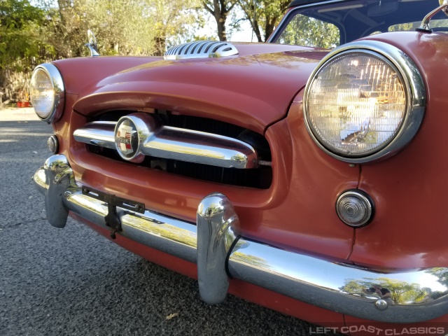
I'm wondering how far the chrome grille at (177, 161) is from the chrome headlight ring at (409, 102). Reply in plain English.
Close to 60.2 centimetres.
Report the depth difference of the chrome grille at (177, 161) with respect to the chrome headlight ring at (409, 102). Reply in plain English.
That's about 41.8 centimetres.
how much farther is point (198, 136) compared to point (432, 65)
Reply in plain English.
24.1 centimetres.
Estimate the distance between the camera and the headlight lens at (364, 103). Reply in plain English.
That's 109.8 centimetres.
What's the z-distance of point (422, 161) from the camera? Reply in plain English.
107.9 centimetres.
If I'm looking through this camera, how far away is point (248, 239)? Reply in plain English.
The camera is 120.4 centimetres from point (248, 239).
